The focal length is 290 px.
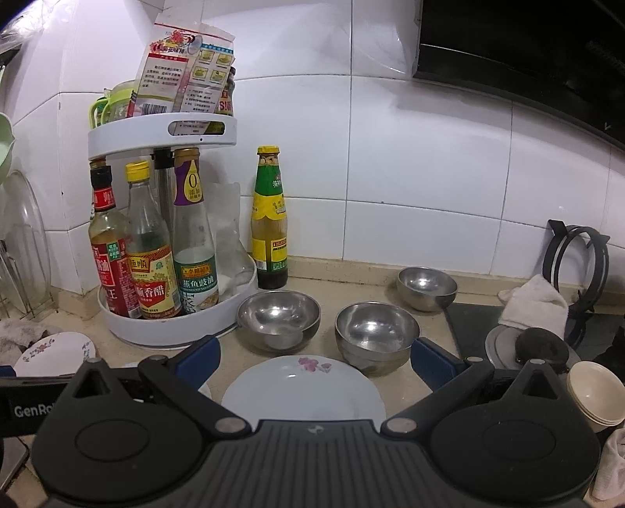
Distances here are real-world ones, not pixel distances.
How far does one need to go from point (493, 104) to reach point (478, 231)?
0.264m

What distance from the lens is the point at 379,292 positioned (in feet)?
1.848

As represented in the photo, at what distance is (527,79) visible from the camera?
30.9 cm

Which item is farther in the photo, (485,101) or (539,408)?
(485,101)

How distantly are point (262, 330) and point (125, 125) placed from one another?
328 millimetres

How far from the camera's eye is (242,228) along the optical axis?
0.592 metres

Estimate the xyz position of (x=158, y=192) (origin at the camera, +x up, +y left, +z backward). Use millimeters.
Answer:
(127, 253, -409)

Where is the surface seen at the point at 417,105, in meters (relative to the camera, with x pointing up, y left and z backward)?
(0.307, -0.189, -0.451)

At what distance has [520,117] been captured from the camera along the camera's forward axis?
16.10 inches

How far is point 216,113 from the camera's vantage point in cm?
34.2

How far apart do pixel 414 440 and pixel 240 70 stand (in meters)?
0.633

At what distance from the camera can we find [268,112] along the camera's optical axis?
502mm

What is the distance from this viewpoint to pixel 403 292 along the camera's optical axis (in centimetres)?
48.9

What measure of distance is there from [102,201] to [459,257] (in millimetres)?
633

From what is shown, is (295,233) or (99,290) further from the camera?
(295,233)

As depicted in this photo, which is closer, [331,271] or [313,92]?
[313,92]

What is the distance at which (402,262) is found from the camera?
578 millimetres

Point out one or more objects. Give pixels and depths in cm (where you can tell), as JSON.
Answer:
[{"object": "stove", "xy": [577, 269]}, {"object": "white cloth", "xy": [535, 301], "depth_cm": 45.6}]
